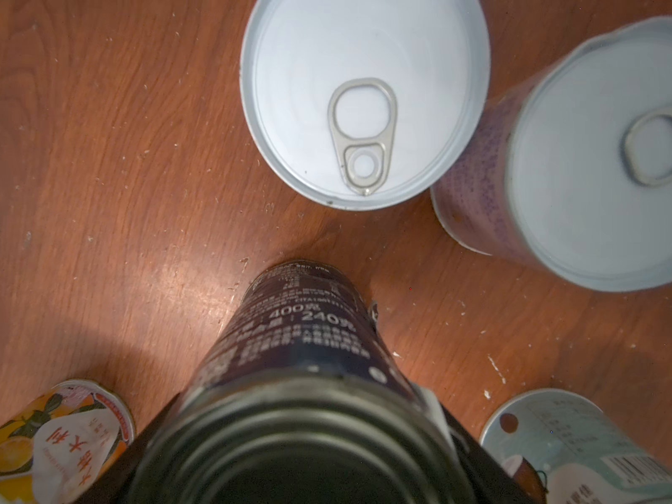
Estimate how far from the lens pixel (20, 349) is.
approx. 155 millimeters
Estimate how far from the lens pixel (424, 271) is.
approx. 163 millimeters
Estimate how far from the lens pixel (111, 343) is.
approx. 158 millimeters
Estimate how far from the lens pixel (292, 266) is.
approx. 143 millimeters
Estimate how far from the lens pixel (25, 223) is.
approx. 143 millimeters
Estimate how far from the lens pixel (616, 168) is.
approx. 99 millimeters
